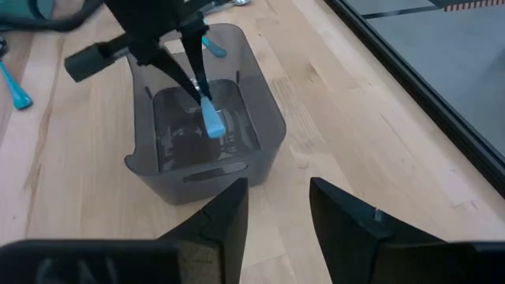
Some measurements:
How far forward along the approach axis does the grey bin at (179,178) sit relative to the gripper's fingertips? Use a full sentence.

Moving straight along its axis, the tool tip reaches the level of the grey bin at (179,178) after 3.6 inches.

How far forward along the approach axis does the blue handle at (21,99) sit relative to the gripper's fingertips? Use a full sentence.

Moving straight along its axis, the tool tip reaches the level of the blue handle at (21,99) after 9.2 inches.

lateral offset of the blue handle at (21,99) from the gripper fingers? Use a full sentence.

The horizontal offset in the image from the tool tip to the blue handle at (21,99) is 12.4 inches to the left.

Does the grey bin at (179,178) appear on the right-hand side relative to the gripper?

no

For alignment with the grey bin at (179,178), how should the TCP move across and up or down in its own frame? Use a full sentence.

The sideways and vertical offset from the gripper's axis to the grey bin at (179,178) is 2.9 inches to the left and 1.8 inches down.

